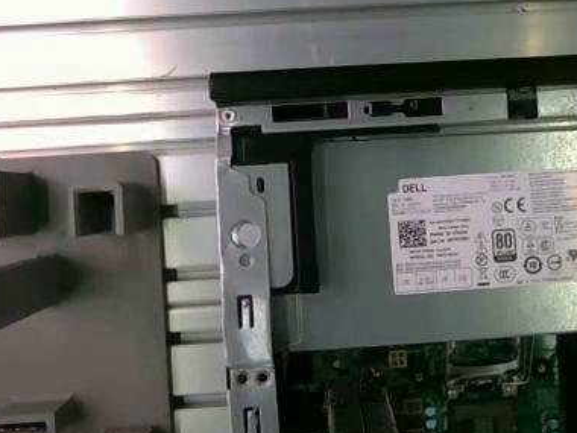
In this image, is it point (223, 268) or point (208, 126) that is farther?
point (208, 126)

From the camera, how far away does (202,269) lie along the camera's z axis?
0.39m

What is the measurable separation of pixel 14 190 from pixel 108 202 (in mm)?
53

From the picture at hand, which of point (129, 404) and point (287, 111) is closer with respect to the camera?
point (287, 111)

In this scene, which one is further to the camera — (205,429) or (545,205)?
(205,429)

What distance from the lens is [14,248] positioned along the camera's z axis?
384 millimetres

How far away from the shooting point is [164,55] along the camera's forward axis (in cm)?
38.2

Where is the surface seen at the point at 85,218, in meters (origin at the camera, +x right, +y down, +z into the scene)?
(-0.115, 0.000, 0.350)

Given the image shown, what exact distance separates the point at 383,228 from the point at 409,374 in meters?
0.17

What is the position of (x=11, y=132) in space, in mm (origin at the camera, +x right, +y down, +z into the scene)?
(-176, -54, 388)

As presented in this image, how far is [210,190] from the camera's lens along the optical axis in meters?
0.38

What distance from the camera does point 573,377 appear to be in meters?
0.36

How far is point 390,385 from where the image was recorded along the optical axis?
36.5 cm

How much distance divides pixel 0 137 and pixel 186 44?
132 millimetres

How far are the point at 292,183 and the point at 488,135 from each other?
75 mm

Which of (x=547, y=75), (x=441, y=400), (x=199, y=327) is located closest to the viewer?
(x=547, y=75)

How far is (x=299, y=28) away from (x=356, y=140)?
184 millimetres

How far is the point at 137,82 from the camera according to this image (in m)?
0.38

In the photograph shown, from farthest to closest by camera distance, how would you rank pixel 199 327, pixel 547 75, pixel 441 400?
pixel 199 327
pixel 441 400
pixel 547 75

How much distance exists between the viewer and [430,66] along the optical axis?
209 millimetres

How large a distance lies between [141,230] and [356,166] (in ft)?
0.66

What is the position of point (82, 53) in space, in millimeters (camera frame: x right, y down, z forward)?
(-131, -104, 384)

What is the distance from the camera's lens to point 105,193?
356 mm
